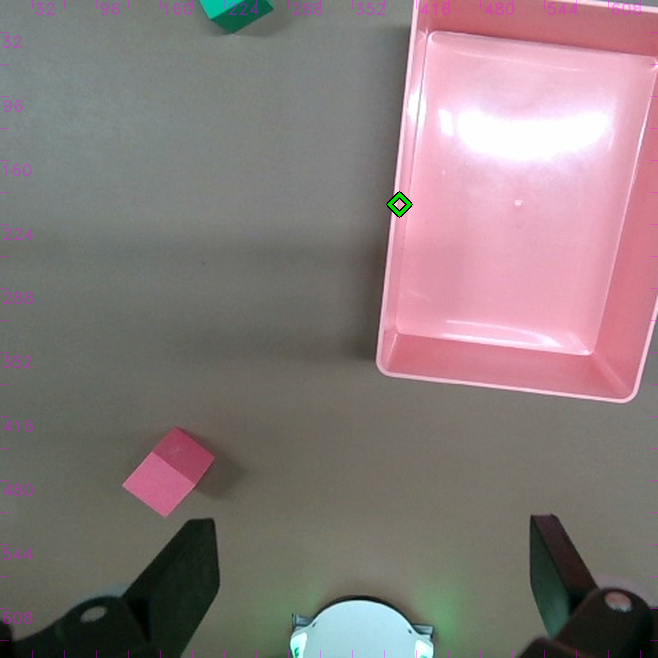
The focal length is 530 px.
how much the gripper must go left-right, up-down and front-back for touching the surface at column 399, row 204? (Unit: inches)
Right 0.2 inches, up 5.3 inches, forward 12.6 inches.
